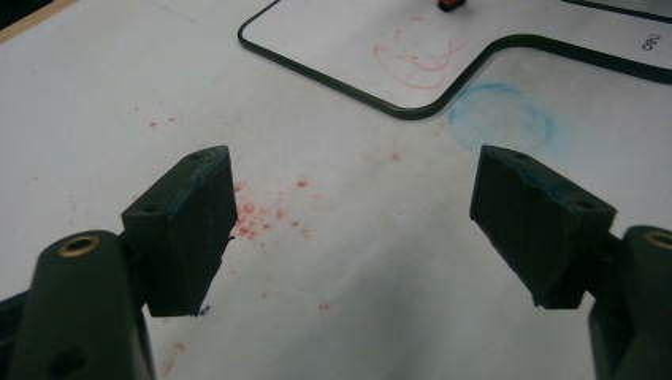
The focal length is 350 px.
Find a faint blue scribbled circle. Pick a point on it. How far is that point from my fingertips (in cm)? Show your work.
Where the fingertips would meet: pixel (351, 175), depth ≈ 10.8 cm
Faint blue scribbled circle: pixel (495, 116), depth ≈ 16.4 cm
Forward = object depth - fingertip depth = 16.4 - 10.8 = 5.6 cm
Right of the fingertips ≈ 7.1 cm
Down from the fingertips ≈ -3.1 cm
Total distance = √(forward² + right² + down²) = √(5.6² + 7.1² + (-3.1)²) = 9.6 cm
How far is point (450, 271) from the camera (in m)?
0.13
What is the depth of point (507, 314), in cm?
11.7
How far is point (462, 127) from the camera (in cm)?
16.4
